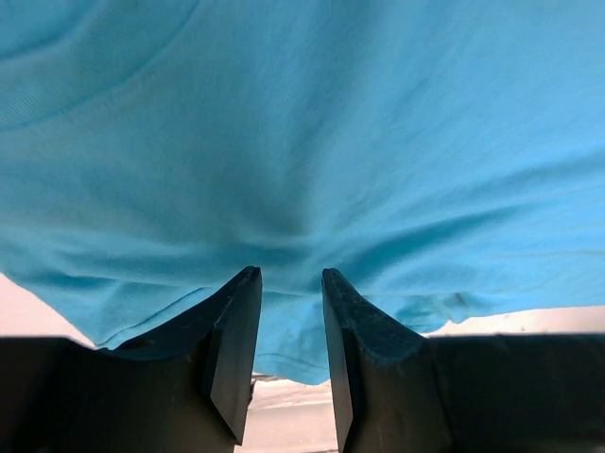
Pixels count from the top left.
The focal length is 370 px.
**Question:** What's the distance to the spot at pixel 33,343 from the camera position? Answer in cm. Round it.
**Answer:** 3

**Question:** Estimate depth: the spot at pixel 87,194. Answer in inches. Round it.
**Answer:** 5

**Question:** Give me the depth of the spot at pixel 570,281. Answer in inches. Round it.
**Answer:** 9

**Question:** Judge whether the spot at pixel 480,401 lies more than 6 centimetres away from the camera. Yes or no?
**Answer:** No.

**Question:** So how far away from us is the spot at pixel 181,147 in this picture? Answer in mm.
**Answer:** 127

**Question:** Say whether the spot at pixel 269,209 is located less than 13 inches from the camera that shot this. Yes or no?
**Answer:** Yes.

